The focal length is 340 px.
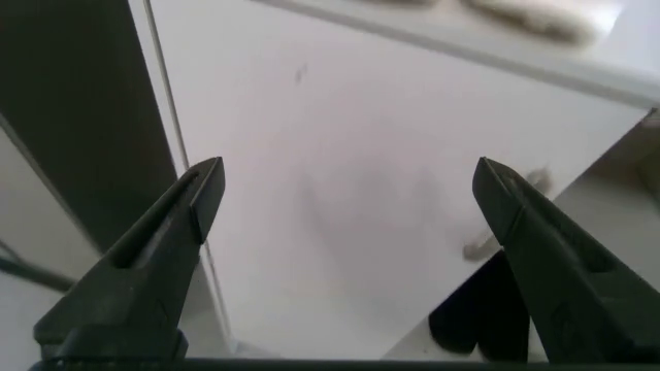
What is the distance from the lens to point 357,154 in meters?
0.260

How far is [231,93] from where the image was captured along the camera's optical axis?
0.830ft

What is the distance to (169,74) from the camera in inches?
10.22

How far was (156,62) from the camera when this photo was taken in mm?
255

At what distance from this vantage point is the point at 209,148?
1.003ft

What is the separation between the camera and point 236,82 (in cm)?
24.5

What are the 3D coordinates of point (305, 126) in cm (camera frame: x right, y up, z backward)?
(-1.7, 4.4, -25.5)

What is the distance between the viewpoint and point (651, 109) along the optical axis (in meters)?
0.176

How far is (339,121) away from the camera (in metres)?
0.242

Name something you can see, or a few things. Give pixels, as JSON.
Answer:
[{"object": "handle", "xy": [483, 245]}, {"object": "black slippers", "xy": [485, 308]}]
